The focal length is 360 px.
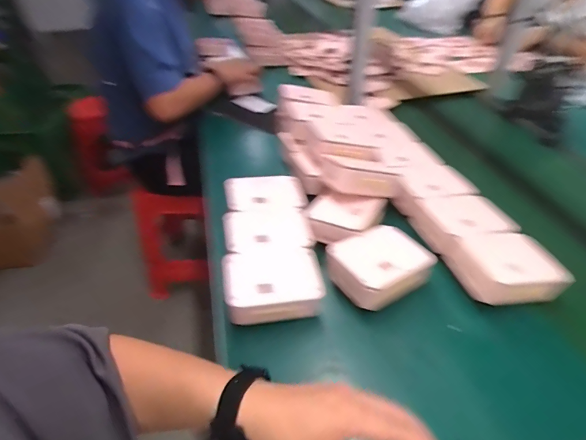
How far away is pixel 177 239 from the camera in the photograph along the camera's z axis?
1752 millimetres

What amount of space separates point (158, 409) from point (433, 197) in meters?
0.50

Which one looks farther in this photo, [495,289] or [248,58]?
[248,58]

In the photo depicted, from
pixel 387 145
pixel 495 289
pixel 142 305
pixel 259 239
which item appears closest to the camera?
pixel 495 289

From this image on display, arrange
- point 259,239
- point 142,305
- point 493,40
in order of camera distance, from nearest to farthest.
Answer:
point 259,239
point 493,40
point 142,305

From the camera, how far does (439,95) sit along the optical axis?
1085 mm

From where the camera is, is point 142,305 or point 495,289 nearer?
point 495,289

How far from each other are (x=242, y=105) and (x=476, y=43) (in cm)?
100.5

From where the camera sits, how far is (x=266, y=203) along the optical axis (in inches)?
25.36

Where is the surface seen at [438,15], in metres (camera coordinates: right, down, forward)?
(0.661, -0.929, 1.632)

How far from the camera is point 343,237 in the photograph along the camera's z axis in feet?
1.84

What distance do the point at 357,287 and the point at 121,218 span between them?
5.420 feet

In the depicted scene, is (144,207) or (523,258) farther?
(144,207)

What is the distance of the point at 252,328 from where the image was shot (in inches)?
20.01

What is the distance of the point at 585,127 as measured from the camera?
930 mm

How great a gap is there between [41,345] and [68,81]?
2.19 m

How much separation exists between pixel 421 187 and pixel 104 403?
0.55 meters

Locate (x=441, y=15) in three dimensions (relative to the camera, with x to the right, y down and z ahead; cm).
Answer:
(67.8, -93.0, 163.5)

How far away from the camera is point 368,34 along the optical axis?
0.89 meters

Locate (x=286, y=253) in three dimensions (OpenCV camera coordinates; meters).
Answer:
(-0.009, 0.051, 0.544)

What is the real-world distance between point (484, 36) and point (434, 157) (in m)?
1.07

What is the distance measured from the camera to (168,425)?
36.9cm

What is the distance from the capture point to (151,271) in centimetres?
148.8
